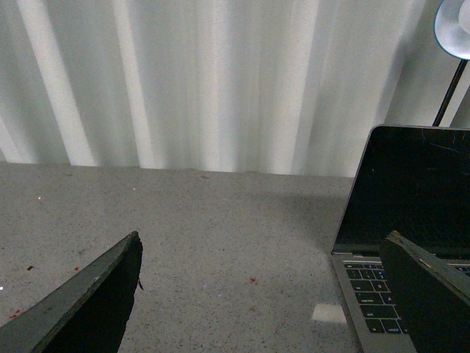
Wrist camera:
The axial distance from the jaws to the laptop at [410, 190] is 23.2 cm.
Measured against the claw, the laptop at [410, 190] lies right.
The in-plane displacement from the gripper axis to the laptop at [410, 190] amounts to 21.2 cm right and 12.4 cm down.
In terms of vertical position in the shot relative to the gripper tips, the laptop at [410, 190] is further up.
